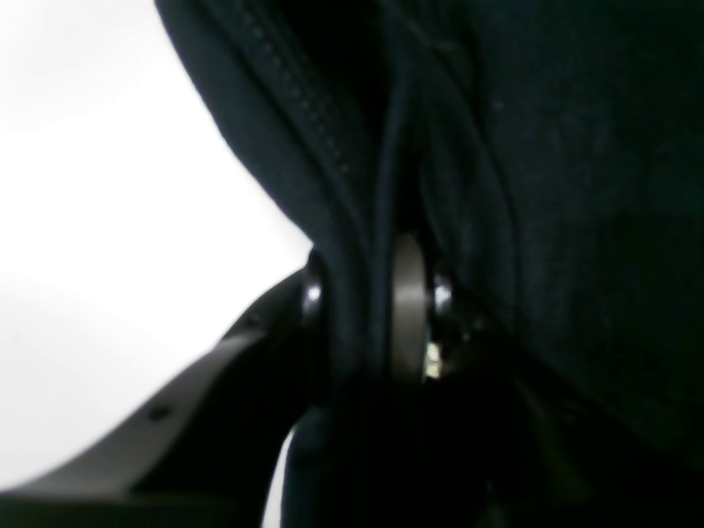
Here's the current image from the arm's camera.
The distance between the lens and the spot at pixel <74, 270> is 18 centimetres.
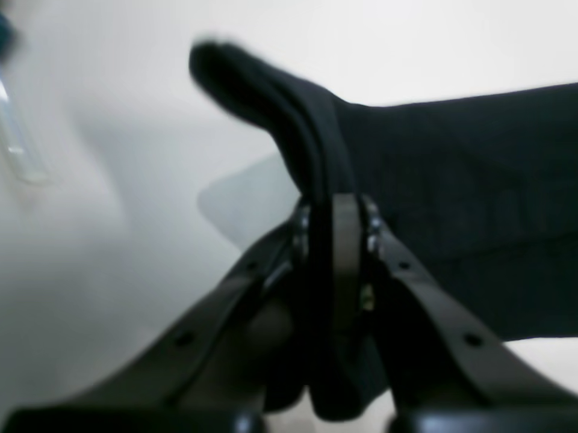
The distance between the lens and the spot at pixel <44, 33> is 26 centimetres.
